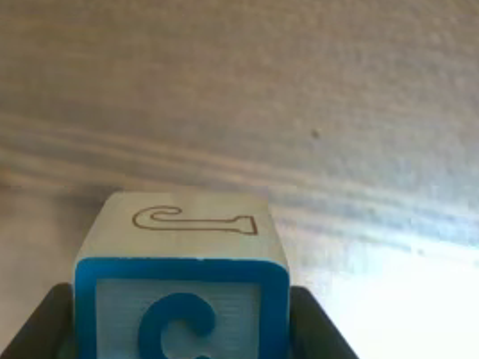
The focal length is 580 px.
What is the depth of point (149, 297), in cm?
8.3
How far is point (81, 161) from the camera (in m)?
0.274
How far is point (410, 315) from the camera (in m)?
0.280
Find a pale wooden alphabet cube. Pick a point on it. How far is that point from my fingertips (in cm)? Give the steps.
Where the fingertips would meet: at (176, 318), depth ≈ 9.5 cm
Pale wooden alphabet cube: at (179, 265), depth ≈ 8.2 cm
Forward = object depth - fingertip depth = 8.2 - 9.5 = -1.3 cm
Right of the fingertips ≈ 0.1 cm
Down from the fingertips ≈ -1.2 cm
Total distance = √(forward² + right² + down²) = √((-1.3)² + 0.1² + (-1.2)²) = 1.8 cm
